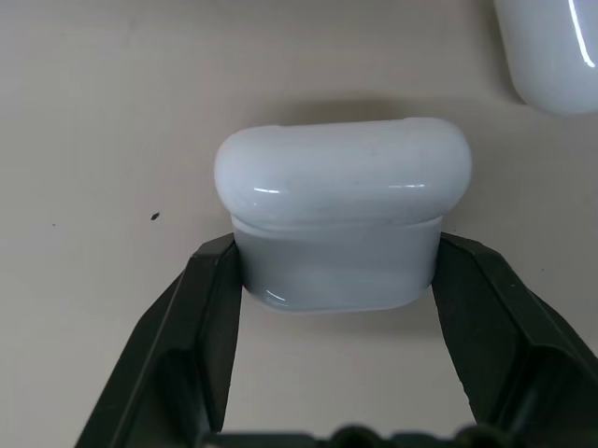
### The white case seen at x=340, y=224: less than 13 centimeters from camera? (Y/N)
Y

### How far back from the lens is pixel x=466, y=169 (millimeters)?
73 millimeters.

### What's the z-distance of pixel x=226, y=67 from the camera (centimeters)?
8.5 centimeters from the camera.

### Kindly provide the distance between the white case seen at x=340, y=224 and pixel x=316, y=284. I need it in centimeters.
Around 1.7 centimeters, point to point.

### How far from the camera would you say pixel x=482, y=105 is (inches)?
Looks like 3.4 inches.

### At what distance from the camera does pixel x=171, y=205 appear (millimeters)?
Somewhere near 97 millimeters.

